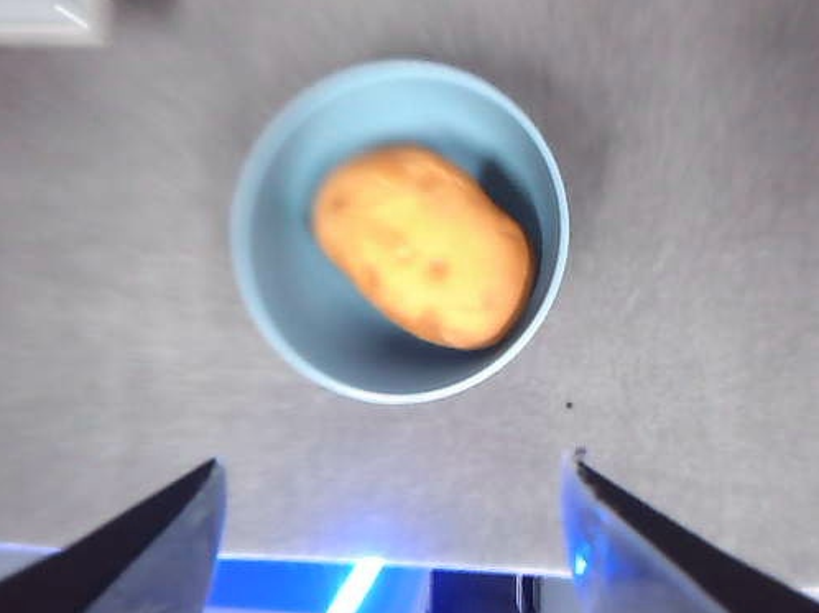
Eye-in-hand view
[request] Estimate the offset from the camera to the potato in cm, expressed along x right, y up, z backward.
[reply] (0.1, 3.9, -26.0)
